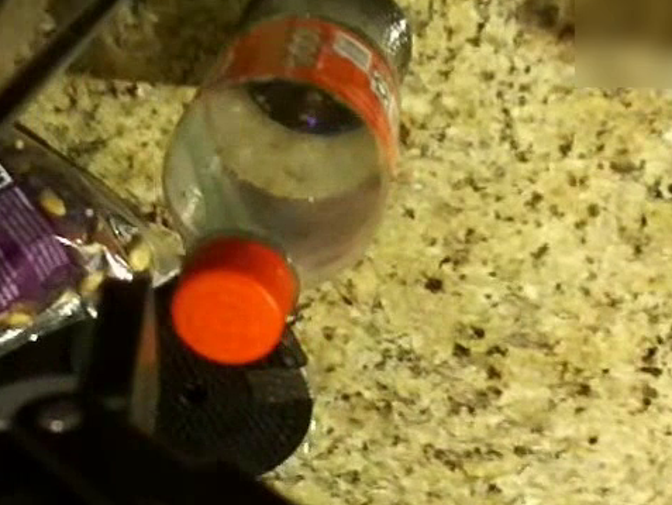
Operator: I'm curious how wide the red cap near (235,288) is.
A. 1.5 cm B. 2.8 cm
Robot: B.
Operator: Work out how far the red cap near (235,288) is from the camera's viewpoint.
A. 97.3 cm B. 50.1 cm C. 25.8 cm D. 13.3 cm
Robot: C.
